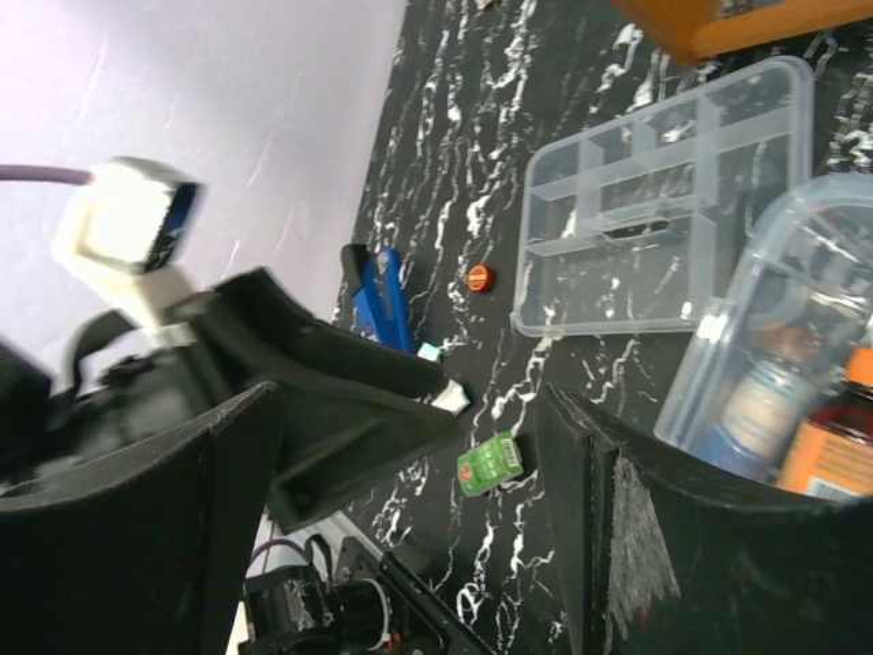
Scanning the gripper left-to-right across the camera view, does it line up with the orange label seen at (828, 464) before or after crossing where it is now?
after
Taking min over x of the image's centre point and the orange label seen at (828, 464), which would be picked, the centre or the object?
the centre
